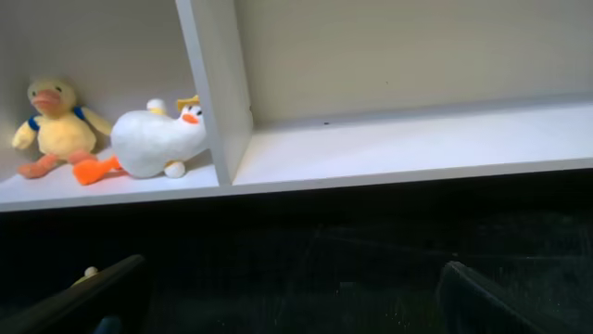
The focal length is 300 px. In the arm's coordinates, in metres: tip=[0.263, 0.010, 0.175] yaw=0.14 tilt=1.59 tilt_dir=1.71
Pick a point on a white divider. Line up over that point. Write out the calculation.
White divider: at (207, 15)
Going straight down, the gripper lands: below the image
Gap right in the image ~ -0.082 m
Gap up in the image ~ 0.253 m
Image right, in the arm's axes = (cos(yaw), sin(yaw)) = (cos(0.14), sin(0.14)) = (0.990, 0.140)
Image up, in the arm's axes = (-sin(yaw), cos(yaw)) = (-0.140, 0.990)
Move = gap right * image right + gap up * image up = -0.082 * (0.990, 0.140) + 0.253 * (-0.140, 0.990) = (-0.117, 0.239) m
New position = tip + move = (0.263, 0.010) + (-0.117, 0.239) = (0.146, 0.249) m
Length of the move = sqrt((-0.117)**2 + 0.239**2) = 0.266 m
Lined up to begin with (within 0.02 m)? 0.266 >= 0.02, so no
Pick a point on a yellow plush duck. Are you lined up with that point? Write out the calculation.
Yellow plush duck: at (67, 138)
Going straight down, the gripper lands: below the image
Gap right in the image ~ -0.318 m
Gap up in the image ~ 0.295 m
Image right, in the arm's axes = (cos(yaw), sin(yaw)) = (cos(0.14), sin(0.14)) = (0.990, 0.140)
Image up, in the arm's axes = (-sin(yaw), cos(yaw)) = (-0.140, 0.990)
Move = gap right * image right + gap up * image up = -0.318 * (0.990, 0.140) + 0.295 * (-0.140, 0.990) = (-0.356, 0.248) m
New position = tip + move = (0.263, 0.010) + (-0.356, 0.248) = (-0.093, 0.258) m
Length of the move = sqrt((-0.356)**2 + 0.248**2) = 0.434 m
Lined up (within 0.02 m)? 0.434 >= 0.02, so no
